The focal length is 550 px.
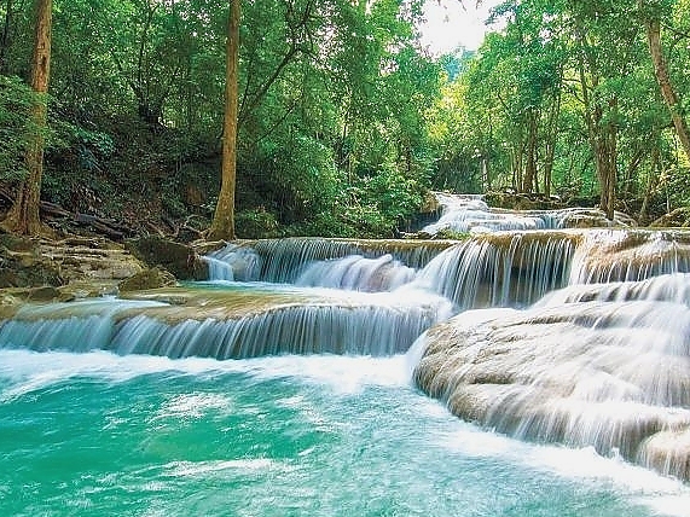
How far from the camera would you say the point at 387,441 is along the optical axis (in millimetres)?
3942

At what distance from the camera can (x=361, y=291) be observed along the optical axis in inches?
410

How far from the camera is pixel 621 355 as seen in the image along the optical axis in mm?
4476

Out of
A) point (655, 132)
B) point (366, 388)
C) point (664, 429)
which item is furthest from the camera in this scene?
point (655, 132)

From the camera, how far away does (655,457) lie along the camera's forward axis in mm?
3203

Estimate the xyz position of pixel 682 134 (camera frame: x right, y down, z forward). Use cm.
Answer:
(873, -320, 1392)

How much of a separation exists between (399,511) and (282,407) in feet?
6.71

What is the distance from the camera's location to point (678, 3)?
17.8m

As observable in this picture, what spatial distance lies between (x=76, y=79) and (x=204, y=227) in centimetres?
535

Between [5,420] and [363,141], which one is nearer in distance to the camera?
[5,420]

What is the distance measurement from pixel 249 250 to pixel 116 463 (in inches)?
360

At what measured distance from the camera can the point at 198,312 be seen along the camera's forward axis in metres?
7.10

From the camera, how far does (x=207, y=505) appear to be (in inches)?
115

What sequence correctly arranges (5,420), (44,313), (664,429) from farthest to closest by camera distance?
(44,313) → (5,420) → (664,429)

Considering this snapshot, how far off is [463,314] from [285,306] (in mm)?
2246

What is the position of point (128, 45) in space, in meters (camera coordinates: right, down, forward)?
(-6.33, -6.25, 16.59)

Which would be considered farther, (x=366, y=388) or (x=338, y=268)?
(x=338, y=268)

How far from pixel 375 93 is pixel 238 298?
343 inches

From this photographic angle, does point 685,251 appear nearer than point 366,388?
No

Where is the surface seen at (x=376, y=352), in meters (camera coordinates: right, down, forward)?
(0.40, 1.17, 6.85)

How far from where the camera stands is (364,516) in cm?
283

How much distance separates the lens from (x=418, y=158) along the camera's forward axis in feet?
90.1

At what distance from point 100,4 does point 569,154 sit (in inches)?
874
